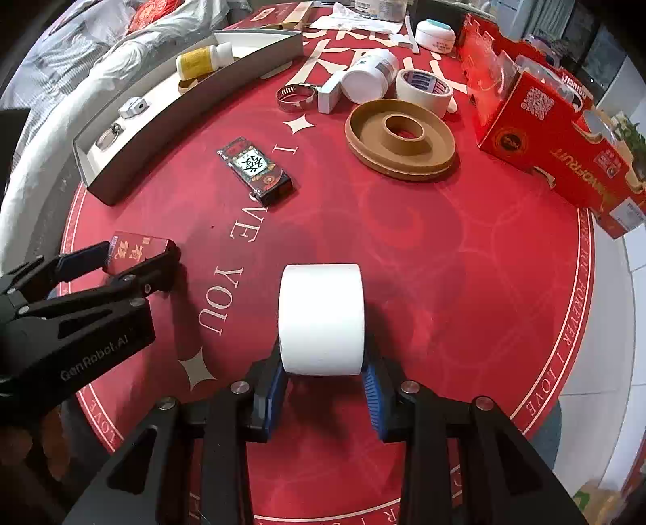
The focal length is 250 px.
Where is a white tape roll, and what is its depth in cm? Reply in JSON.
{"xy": [321, 298], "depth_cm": 8.7}
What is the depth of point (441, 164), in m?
0.145
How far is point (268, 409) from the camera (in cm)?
6.9
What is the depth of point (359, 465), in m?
0.107
